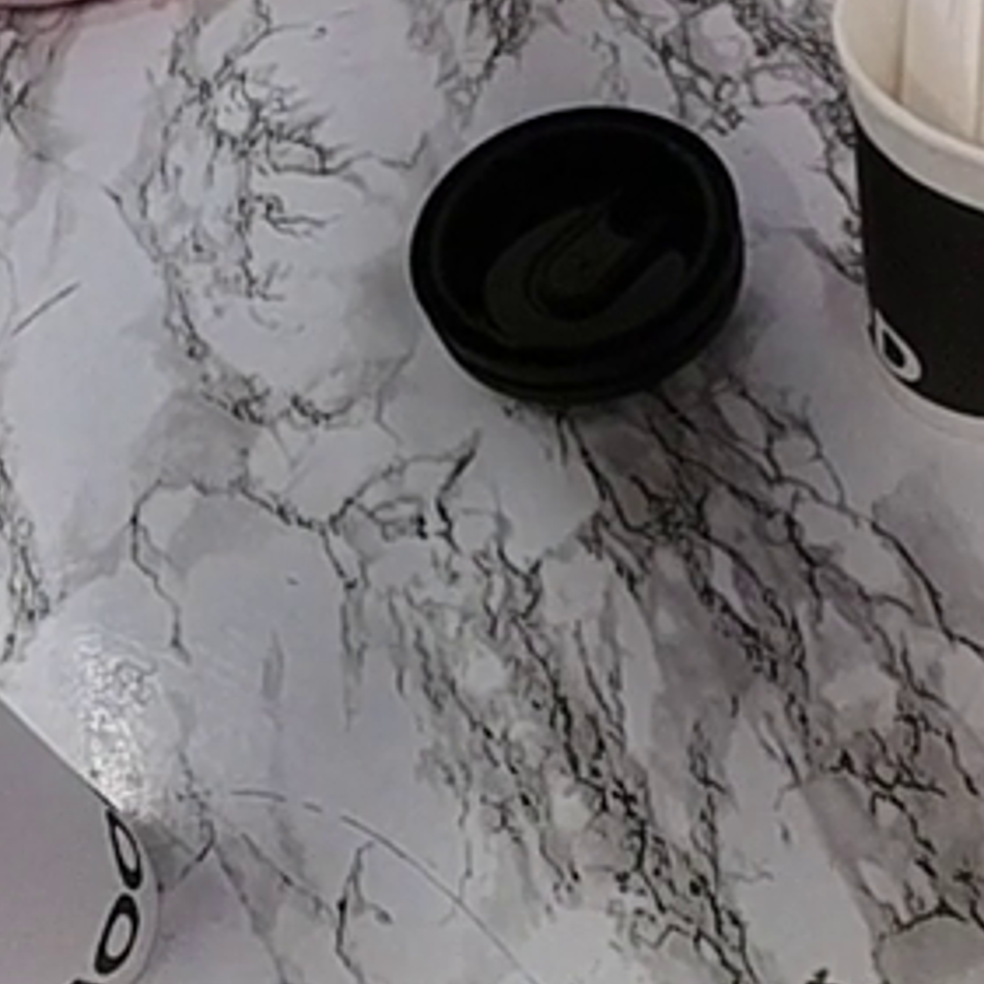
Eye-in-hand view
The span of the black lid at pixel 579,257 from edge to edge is 0.087m.
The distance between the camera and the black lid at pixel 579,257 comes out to 0.334m.
